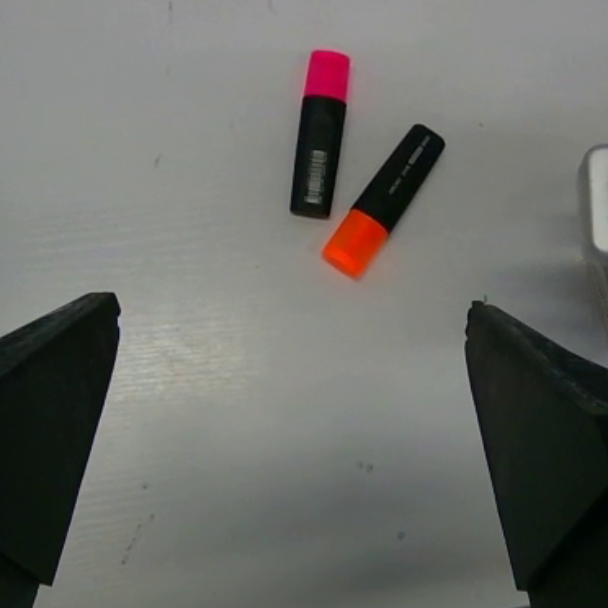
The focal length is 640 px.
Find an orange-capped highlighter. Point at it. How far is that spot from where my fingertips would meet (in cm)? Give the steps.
Where the fingertips would meet: pixel (287, 313), depth ≈ 14.9 cm
Orange-capped highlighter: pixel (363, 234), depth ≈ 36.6 cm
Forward = object depth − fingertip depth = 36.6 − 14.9 = 21.7 cm
Right of the fingertips ≈ 3.4 cm
Down from the fingertips ≈ -2.1 cm
Straight-line distance = √(forward² + right² + down²) = √(21.7² + 3.4² + (-2.1)²) = 22.1 cm
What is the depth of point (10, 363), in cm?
10.0
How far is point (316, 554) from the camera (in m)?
0.335
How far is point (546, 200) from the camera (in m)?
0.403
